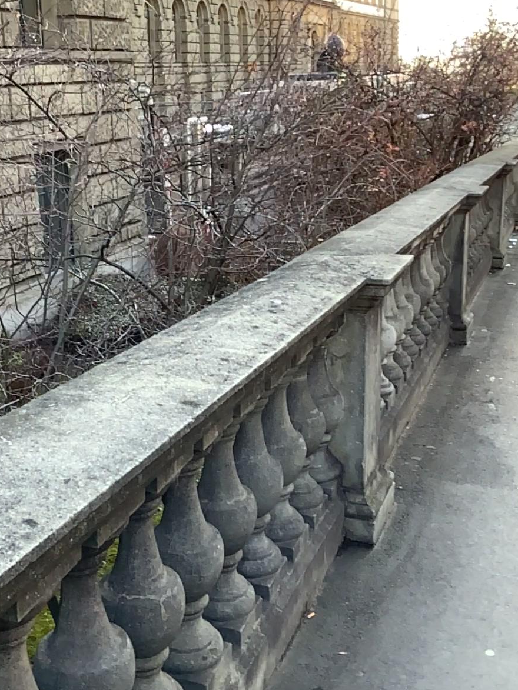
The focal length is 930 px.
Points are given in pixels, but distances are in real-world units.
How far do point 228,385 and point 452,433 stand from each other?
117 inches

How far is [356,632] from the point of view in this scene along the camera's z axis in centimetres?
298

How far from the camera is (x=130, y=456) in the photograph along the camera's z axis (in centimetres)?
157

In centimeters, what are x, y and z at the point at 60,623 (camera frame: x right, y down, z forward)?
(-36, 50, 168)

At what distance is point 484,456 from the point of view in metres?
4.46

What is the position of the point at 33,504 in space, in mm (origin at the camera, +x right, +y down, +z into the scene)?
(-325, 231, 1339)

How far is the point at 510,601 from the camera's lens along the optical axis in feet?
10.5

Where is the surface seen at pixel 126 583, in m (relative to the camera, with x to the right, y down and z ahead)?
(-0.27, 0.49, 1.93)

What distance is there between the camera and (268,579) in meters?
2.84

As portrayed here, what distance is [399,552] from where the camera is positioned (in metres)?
3.51

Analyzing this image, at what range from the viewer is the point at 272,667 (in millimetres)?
2742

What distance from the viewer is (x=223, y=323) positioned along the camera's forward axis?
8.06 feet

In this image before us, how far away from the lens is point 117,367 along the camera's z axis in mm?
2032
